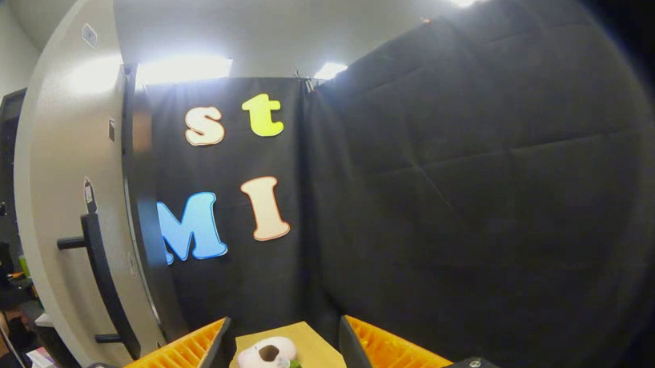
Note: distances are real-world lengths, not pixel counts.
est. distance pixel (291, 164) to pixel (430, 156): 25.7 in
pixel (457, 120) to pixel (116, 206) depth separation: 16.6 in
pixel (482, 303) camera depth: 24.0 in
